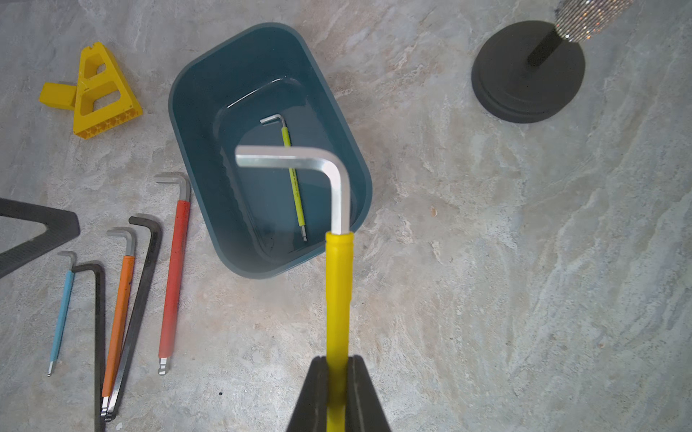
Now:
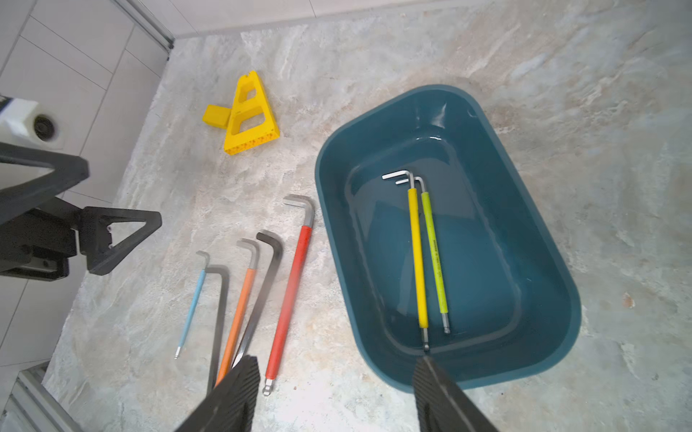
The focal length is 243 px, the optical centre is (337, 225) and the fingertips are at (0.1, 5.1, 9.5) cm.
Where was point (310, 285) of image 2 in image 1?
[195, 257]
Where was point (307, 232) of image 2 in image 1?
[184, 206]
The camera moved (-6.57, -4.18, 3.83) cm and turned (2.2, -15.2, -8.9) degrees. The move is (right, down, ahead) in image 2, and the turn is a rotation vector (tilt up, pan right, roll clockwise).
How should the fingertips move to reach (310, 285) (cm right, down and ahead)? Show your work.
Match in image 1: (195, 257)
Lens distortion: small
Without the rotation = (195, 257) rotated by (-2.2, 15.2, 8.9) degrees = (267, 247)
Disparity in x = 267 - 310 = -43 px
Pixels from centre = 267 - 337 = -70 px
Depth = (focal length · move right - pixels from centre · move ahead) / disparity = (243 · (-6.57) - (-70) · 3.83) / (-43) = (-1596.51 - (-268.1)) / (-43) = -1328.41 / (-43) = 30.9 cm
Right of the camera ≈ -3.4 cm
Down from the camera ≈ 7.1 cm
From the fingertips = (right, down, depth) - fingertips = (-3.4, 7.1, 30.9) - (0.1, 5.1, 9.5) = (-3.5, 2.0, 21.4) cm
Between the fingers? no
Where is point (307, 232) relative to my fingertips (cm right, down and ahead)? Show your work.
Match in image 1: (184, 206)
Lens distortion: small
Without the rotation = (184, 206) rotated by (-2.2, 15.2, 8.9) degrees = (266, 201)
Disparity in x = 266 - 307 = -41 px
Pixels from centre = 266 - 337 = -71 px
Depth = (focal length · move right - pixels from centre · move ahead) / disparity = (243 · (-6.57) - (-71) · 3.83) / (-41) = (-1596.51 - (-271.93)) / (-41) = -1324.58 / (-41) = 32.3 cm
Right of the camera = (x - centre x) · depth / focal length = (307 - 337) · 32.3 / 243 = -4.0 cm
Down from the camera = (y - centre y) · depth / focal length = (232 - 225) · 32.3 / 243 = 0.9 cm
From the fingertips = (right, down, depth) - fingertips = (-4.0, 0.9, 32.3) - (0.1, 5.1, 9.5) = (-4.1, -4.2, 22.8) cm
Between the fingers? no
